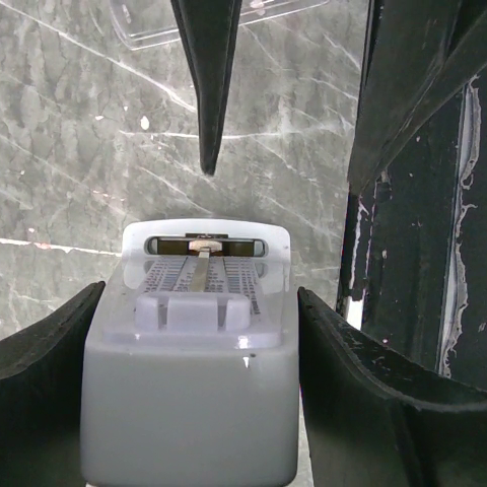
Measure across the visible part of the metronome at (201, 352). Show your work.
Actual size: about 3.8 cm
Edge pixels: (85, 352), (297, 352)
Apparent size = 297 - 85 = 212 px
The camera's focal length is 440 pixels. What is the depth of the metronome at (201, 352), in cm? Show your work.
Depth = focal length * actual size / apparent size = 440 * 3.8 / 212 = 7.9 cm
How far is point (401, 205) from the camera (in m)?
0.278
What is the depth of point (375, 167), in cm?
16.3
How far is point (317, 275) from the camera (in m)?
0.275
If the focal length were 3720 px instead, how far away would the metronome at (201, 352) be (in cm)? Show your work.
Depth = focal length * actual size / apparent size = 3720 * 3.8 / 212 = 66.7 cm
